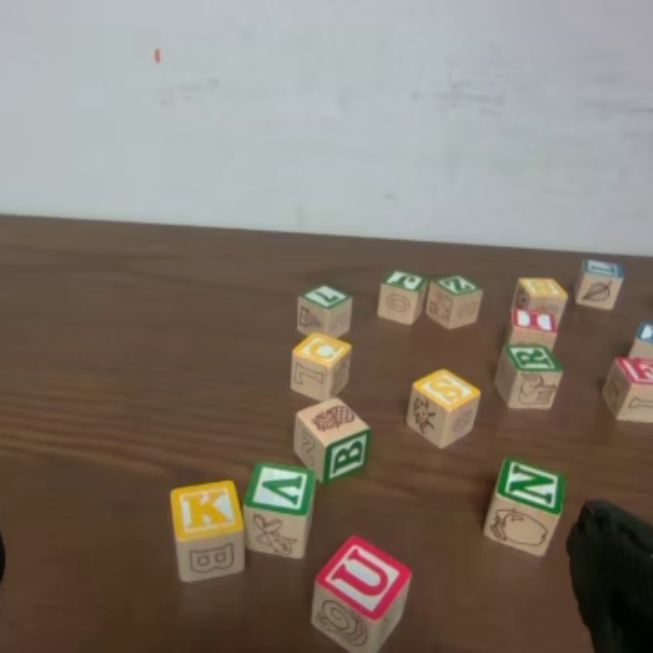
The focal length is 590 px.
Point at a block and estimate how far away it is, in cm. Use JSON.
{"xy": [363, 579], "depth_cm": 23.9}
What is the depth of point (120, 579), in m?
0.270
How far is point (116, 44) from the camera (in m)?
0.548
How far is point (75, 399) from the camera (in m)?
0.379
